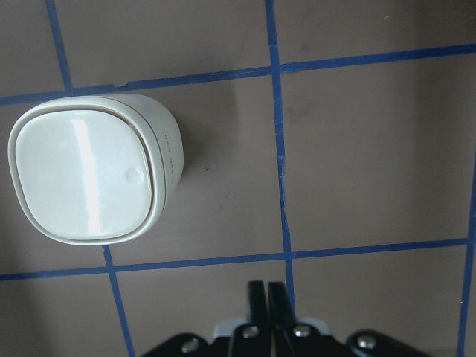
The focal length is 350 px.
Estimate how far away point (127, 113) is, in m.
0.275
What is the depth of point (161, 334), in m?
0.499
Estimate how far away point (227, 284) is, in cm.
47.1
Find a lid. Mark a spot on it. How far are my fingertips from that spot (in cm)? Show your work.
Where the fingertips would meet: at (264, 303), depth ≈ 16.0 cm
Lid: at (82, 159), depth ≈ 28.2 cm
Forward = object depth − fingertip depth = 28.2 − 16.0 = 12.2 cm
Right of the fingertips ≈ -14.0 cm
Down from the fingertips ≈ -7.3 cm
Straight-line distance = √(forward² + right² + down²) = √(12.2² + (-14.0)² + (-7.3)²) = 20.0 cm
